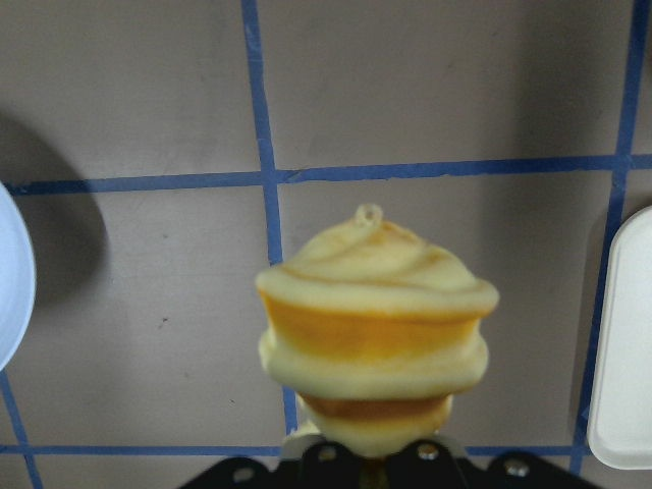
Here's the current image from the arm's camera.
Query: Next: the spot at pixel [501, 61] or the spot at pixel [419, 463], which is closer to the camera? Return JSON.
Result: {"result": "spot at pixel [419, 463]"}
